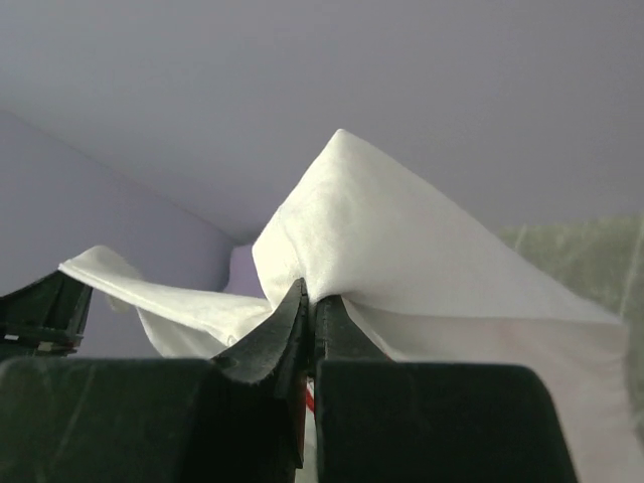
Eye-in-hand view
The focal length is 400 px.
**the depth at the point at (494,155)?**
Approximately 20.0 inches.

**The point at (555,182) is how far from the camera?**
Approximately 20.7 inches.

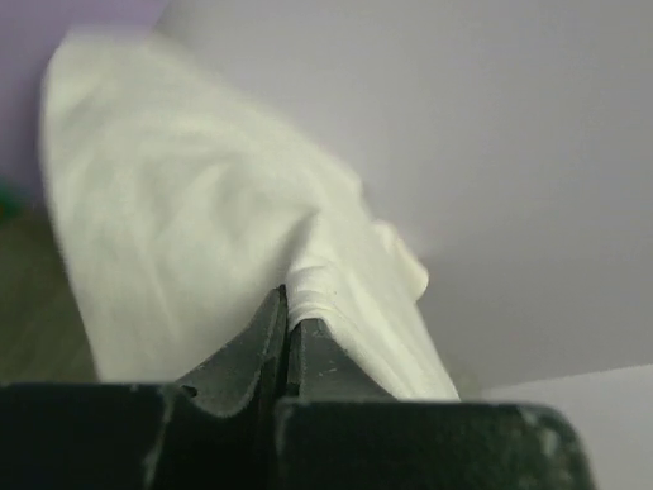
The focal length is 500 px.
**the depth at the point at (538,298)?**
Approximately 29.9 inches.

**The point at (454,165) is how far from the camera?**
Approximately 22.1 inches.

